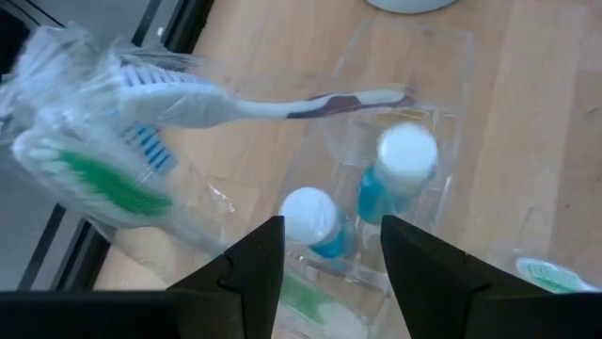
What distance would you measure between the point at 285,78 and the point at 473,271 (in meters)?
0.212

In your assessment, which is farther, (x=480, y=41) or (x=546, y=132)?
(x=480, y=41)

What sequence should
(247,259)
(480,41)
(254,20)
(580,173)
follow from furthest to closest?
(254,20) > (480,41) > (580,173) > (247,259)

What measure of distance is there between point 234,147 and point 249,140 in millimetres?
13

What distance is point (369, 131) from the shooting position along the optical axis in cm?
21.8

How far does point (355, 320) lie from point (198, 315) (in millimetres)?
171

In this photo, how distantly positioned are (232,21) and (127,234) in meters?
0.205

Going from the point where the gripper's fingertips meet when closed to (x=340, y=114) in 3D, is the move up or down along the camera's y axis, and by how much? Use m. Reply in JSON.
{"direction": "up", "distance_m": 0.061}

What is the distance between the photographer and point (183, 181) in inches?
9.68

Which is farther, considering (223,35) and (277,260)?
(223,35)

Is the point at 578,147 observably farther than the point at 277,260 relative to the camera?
Yes

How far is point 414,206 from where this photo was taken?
19.8 cm

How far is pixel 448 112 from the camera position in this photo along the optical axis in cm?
20.8

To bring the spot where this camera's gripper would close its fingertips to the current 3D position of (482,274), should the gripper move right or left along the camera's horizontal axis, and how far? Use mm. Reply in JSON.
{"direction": "right", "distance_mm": 28}

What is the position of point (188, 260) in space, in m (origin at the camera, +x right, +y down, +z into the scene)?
(-0.086, 0.066, 0.228)

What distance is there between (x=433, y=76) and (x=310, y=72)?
3.59 inches

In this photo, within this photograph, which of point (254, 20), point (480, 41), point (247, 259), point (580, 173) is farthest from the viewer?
point (254, 20)

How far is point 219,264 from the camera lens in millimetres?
70

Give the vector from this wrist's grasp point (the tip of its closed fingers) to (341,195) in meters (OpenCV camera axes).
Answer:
(0.017, -0.003, 0.102)

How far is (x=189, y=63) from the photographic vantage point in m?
0.274

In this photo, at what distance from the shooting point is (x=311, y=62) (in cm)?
24.4

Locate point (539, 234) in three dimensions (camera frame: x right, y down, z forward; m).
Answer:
(0.139, 0.037, 0.177)

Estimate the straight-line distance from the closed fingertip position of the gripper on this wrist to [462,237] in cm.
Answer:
11.9

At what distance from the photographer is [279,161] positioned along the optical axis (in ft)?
0.754

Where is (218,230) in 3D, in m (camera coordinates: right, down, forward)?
(-0.063, 0.043, 0.228)

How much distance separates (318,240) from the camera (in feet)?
0.381

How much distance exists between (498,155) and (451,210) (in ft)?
0.153
